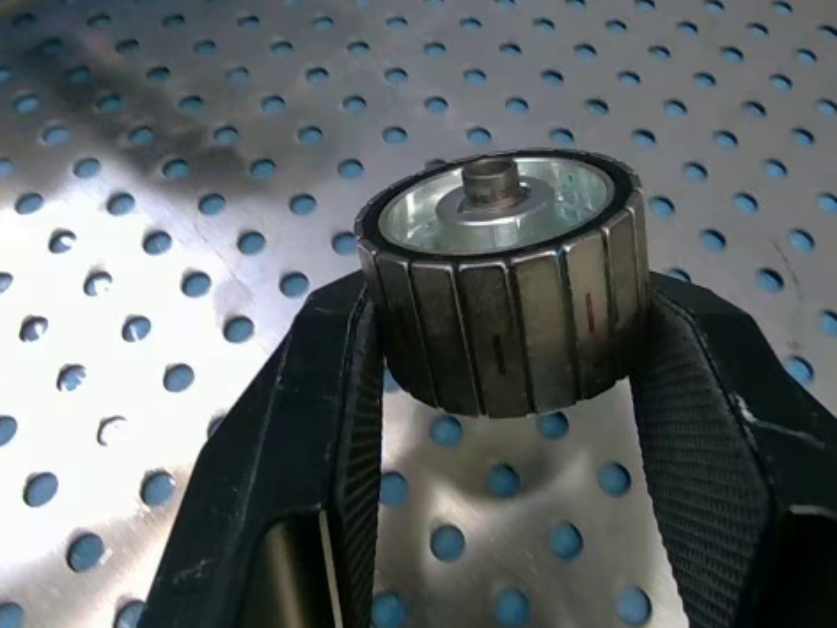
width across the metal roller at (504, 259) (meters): 0.033
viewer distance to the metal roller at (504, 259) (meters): 0.076
